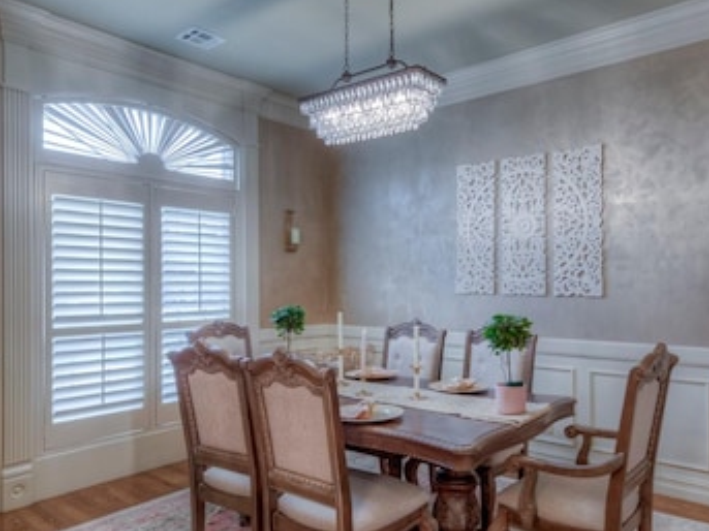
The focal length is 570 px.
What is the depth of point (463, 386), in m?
3.113
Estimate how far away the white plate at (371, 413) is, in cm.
257.9
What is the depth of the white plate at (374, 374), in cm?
345.3
